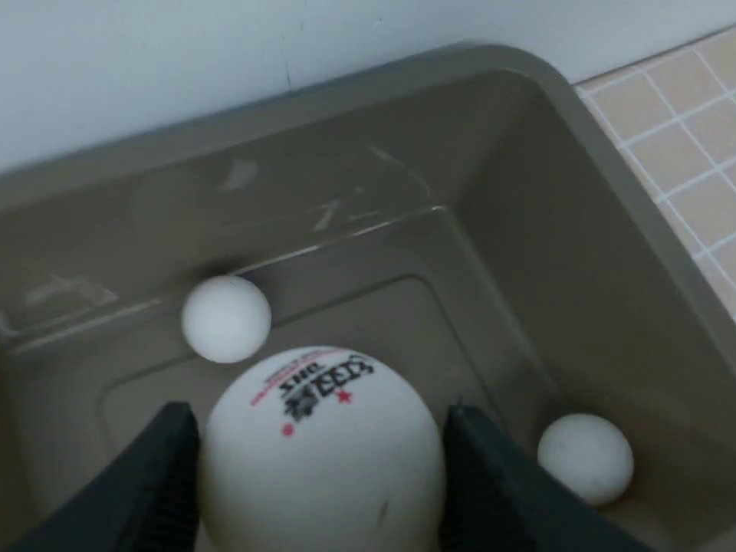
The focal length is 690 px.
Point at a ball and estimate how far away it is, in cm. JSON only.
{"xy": [322, 480], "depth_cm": 9.5}
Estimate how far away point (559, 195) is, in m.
0.32
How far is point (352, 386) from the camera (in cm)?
10.5
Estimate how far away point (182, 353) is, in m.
0.31
